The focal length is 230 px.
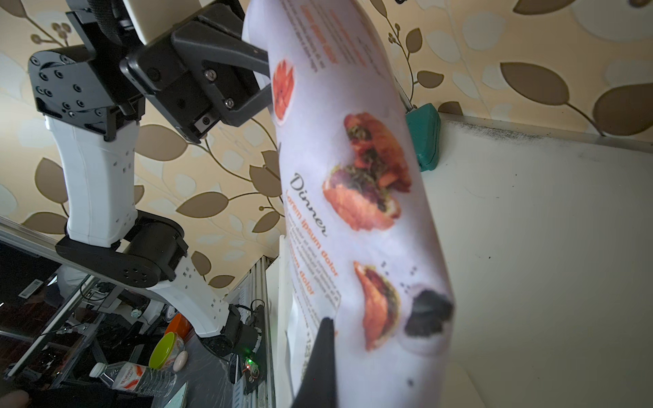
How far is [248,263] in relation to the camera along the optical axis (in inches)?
35.65

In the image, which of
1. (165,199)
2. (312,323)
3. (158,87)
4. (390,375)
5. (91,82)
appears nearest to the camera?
(390,375)

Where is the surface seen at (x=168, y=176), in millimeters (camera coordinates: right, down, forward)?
(-490, -66, 687)

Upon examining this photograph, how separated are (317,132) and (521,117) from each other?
50.9cm

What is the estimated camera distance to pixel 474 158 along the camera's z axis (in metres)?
0.46

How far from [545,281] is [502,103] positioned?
0.31 meters

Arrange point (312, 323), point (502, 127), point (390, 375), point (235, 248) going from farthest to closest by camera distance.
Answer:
1. point (235, 248)
2. point (502, 127)
3. point (312, 323)
4. point (390, 375)

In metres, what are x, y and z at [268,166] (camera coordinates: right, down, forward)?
(-0.210, -0.106, 0.762)

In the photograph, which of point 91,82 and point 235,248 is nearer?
point 91,82

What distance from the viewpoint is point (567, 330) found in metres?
0.26

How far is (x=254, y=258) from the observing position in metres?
0.90

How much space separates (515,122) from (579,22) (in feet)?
0.61

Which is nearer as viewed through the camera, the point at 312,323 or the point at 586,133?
the point at 312,323

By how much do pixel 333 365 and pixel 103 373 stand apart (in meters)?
1.06

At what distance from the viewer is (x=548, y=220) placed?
322mm

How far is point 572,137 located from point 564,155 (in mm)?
38

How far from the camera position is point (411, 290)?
0.213ft

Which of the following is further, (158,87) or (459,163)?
(459,163)

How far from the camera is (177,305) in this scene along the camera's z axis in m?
0.46

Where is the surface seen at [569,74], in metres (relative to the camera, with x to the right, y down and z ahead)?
(0.333, -0.164, 0.319)

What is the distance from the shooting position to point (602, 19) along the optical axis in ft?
0.85

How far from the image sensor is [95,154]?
261 mm

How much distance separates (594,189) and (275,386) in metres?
0.64
